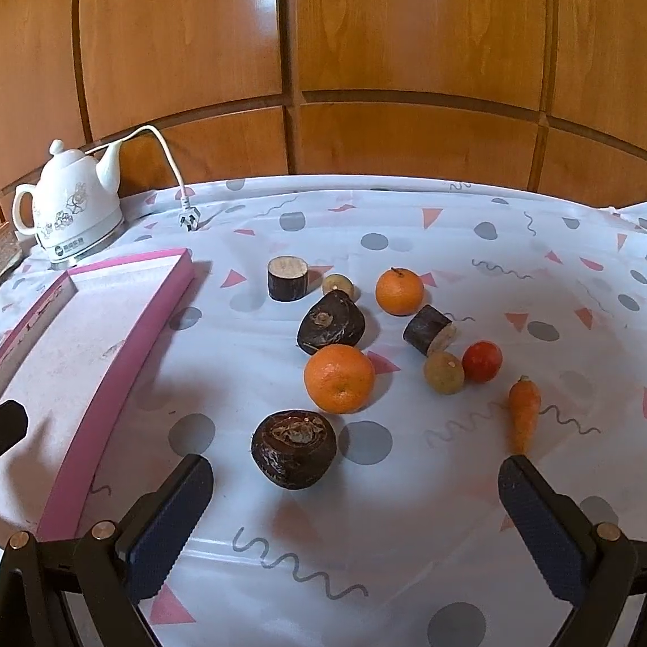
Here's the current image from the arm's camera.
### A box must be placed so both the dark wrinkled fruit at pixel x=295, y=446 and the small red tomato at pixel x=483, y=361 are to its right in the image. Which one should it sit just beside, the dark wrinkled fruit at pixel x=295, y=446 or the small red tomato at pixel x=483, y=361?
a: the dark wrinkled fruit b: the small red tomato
a

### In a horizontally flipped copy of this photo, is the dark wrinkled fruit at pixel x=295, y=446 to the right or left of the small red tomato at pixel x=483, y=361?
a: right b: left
a

